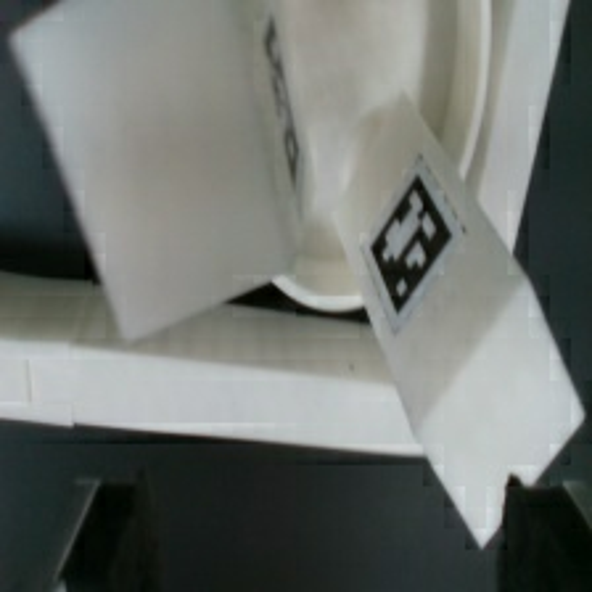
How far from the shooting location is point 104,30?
0.07 meters

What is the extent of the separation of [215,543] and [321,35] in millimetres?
160

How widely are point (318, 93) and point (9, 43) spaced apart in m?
0.12

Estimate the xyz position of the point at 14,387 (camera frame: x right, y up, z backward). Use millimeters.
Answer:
(-107, -20, -157)

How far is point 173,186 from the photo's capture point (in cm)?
7.5

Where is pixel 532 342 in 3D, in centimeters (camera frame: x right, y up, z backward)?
(6.0, -0.7, -10.9)

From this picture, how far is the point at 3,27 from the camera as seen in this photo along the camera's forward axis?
0.15 metres

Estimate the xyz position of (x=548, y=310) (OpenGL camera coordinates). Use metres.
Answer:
(0.131, -0.006, -0.222)

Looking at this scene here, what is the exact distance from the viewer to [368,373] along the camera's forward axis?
18.3 centimetres

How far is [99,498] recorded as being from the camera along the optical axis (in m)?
0.08

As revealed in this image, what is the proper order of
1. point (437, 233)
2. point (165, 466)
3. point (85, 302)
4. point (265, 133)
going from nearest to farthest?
point (265, 133), point (437, 233), point (85, 302), point (165, 466)

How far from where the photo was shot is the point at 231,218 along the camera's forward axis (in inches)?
3.03

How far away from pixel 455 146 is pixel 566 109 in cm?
6.9

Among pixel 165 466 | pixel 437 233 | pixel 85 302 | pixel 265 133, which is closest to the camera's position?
pixel 265 133

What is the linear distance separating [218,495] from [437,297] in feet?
0.48

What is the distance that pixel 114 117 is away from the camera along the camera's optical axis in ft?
0.23

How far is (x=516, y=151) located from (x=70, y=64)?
15.3cm

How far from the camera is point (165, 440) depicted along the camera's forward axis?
210 mm

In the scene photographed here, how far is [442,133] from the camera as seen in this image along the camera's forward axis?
17.6cm

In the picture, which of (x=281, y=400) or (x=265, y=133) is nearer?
(x=265, y=133)

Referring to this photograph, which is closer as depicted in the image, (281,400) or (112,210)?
(112,210)

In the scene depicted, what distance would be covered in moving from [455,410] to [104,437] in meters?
0.17

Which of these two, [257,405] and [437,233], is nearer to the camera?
[437,233]
